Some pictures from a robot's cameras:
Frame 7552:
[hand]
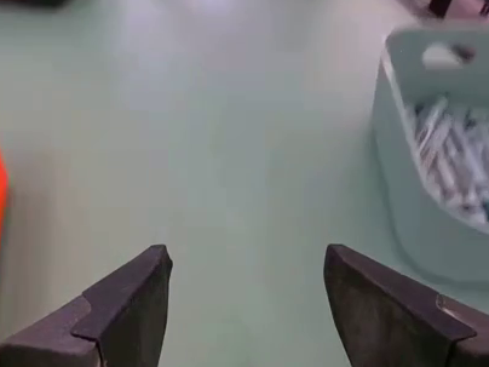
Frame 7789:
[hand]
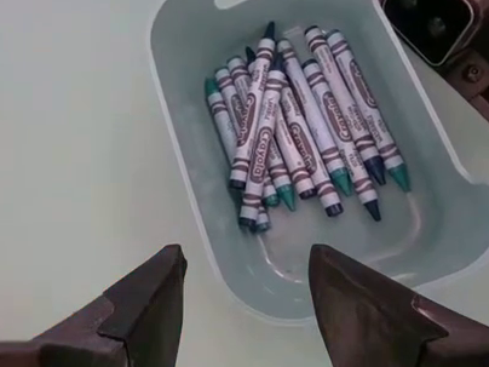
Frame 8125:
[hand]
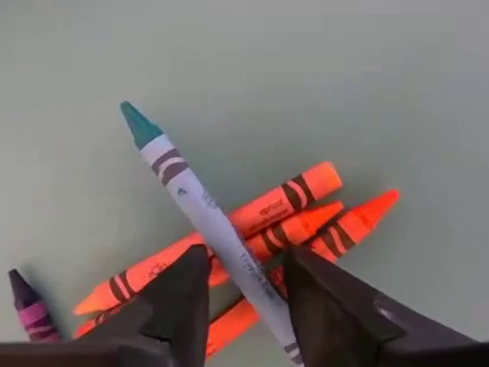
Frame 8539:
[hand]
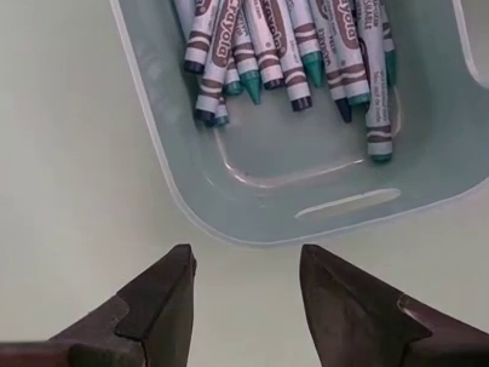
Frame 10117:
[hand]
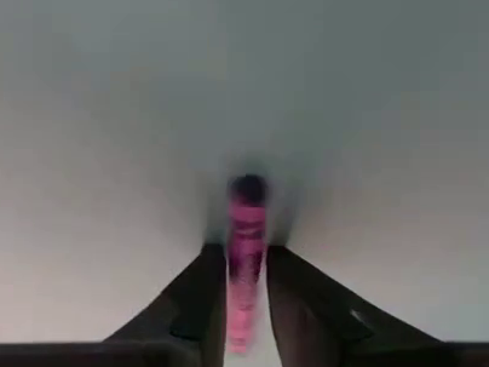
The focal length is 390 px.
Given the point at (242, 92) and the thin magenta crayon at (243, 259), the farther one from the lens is the thin magenta crayon at (243, 259).
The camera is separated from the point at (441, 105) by 73 mm.
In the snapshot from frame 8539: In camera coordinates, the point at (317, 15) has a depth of 157 mm.
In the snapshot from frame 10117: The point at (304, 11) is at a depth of 63 mm.
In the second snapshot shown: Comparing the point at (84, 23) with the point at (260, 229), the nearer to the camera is the point at (260, 229).
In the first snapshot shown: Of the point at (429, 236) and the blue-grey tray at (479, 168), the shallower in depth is the point at (429, 236).
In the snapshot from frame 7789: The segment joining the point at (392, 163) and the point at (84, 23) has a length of 210 mm.
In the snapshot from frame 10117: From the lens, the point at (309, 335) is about 72 mm away.
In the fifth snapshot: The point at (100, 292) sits 125 mm from the camera.
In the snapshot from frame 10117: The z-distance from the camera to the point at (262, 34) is 66 mm.
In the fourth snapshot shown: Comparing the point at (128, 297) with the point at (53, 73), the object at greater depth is the point at (53, 73).
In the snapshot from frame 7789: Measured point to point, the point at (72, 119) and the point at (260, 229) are 139 mm apart.
